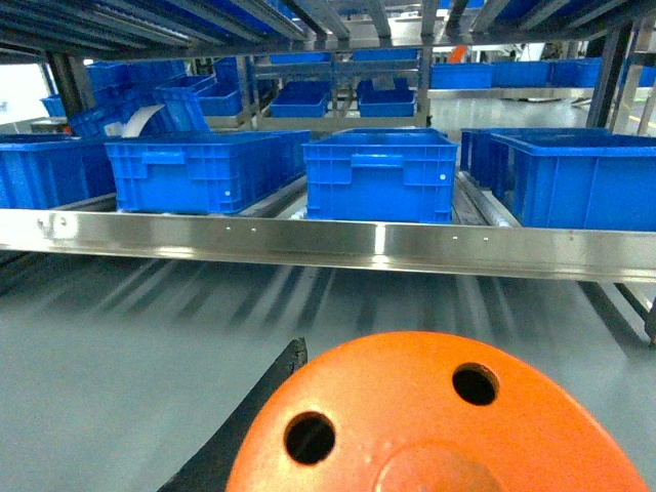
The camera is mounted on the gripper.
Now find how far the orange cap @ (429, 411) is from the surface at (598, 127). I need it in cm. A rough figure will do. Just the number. 161
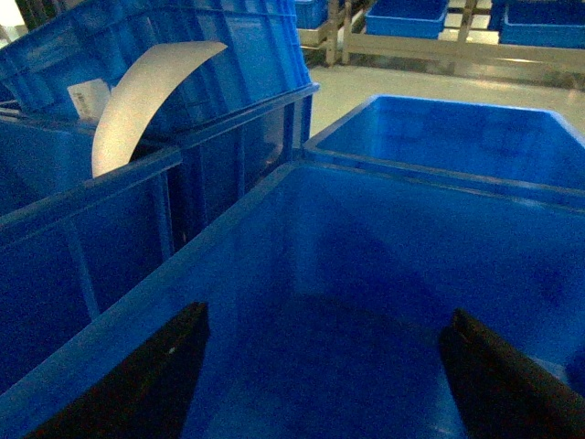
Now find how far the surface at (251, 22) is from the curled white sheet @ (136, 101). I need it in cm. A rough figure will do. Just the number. 30
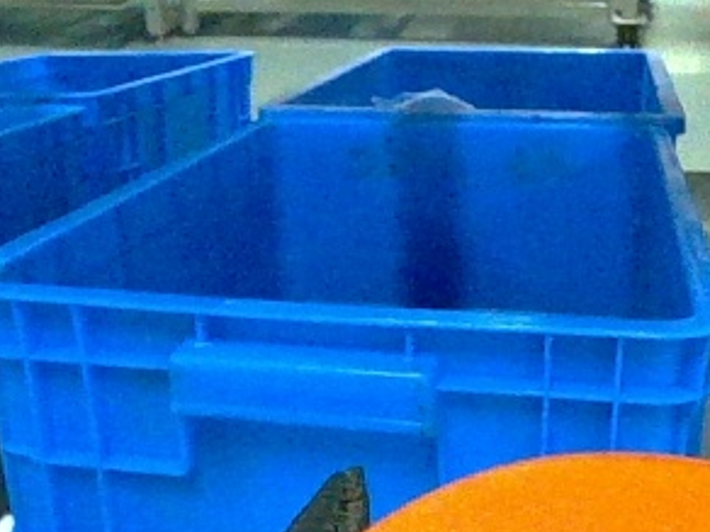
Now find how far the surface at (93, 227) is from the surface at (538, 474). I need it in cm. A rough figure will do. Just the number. 47
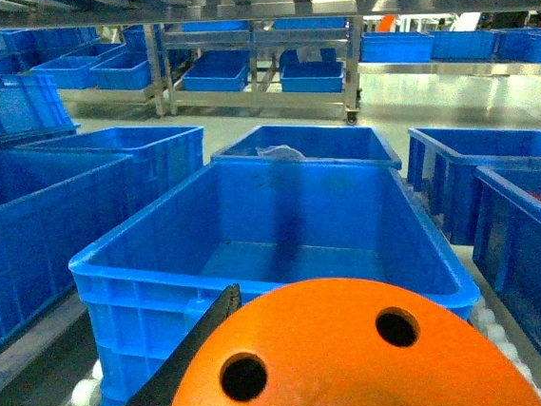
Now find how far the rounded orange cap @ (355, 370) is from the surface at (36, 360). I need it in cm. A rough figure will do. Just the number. 47
